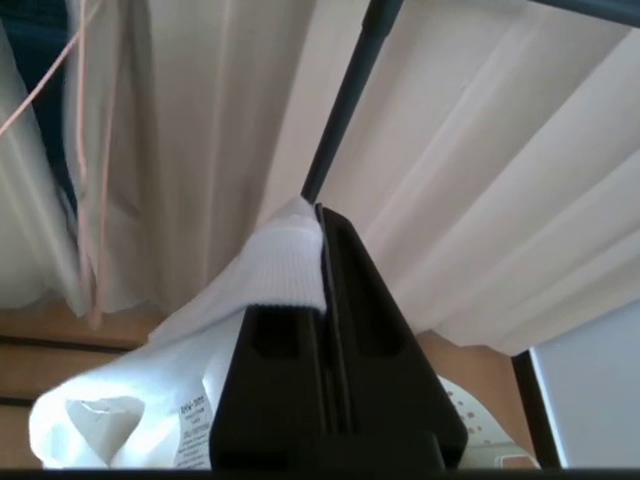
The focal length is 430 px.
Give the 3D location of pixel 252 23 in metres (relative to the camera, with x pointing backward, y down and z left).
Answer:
(-0.565, -0.286, 0.089)

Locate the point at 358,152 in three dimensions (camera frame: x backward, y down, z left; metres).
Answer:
(-0.772, -0.153, -0.066)

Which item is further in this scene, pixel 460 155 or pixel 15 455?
pixel 15 455

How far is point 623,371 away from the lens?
119.4 centimetres

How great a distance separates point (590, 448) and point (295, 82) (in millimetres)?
1286

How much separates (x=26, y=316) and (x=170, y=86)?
979mm

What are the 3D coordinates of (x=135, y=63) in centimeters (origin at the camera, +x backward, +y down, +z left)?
(-58.0, -24.6, 25.6)

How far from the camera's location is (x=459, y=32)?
0.552m

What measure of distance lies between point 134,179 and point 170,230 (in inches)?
4.91

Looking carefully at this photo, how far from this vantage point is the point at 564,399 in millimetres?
1355

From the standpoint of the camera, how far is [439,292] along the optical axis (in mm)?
1180

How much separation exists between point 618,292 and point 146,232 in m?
1.170

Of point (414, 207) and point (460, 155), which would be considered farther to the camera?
point (414, 207)

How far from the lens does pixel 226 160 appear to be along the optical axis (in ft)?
2.590

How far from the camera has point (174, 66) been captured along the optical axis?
57.2 cm

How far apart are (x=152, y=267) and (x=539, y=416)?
1.255 meters

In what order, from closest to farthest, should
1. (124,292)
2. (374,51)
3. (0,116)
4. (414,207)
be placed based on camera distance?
1. (374,51)
2. (0,116)
3. (414,207)
4. (124,292)

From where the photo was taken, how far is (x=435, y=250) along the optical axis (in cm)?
95.7

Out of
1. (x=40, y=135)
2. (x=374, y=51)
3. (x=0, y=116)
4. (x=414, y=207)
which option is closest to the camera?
(x=374, y=51)

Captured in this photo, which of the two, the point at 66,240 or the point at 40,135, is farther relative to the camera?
the point at 66,240

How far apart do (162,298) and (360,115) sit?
776 mm

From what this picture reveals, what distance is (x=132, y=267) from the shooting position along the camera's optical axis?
1074mm

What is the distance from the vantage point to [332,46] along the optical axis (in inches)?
22.05
